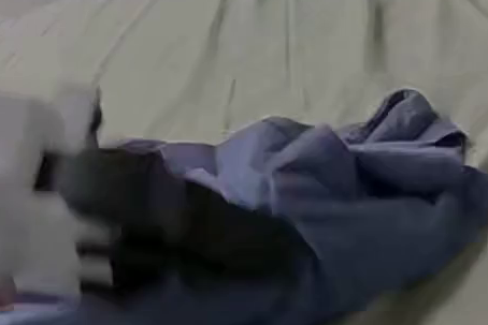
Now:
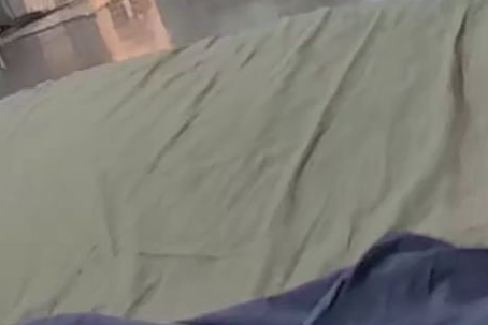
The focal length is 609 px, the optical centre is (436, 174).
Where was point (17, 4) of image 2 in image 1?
out of view
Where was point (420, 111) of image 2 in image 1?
[179, 54]
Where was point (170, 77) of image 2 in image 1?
out of view
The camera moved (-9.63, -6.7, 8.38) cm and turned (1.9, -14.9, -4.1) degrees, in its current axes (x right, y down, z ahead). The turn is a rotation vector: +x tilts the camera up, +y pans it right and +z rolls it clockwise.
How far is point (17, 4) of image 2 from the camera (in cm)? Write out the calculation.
In image 1: out of view, so can't triangulate
Depth: about 645.4 cm
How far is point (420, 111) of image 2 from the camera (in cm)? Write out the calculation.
In image 1: (179, 54)
Lens distortion: too large to triangulate
Depth: about 66.4 cm
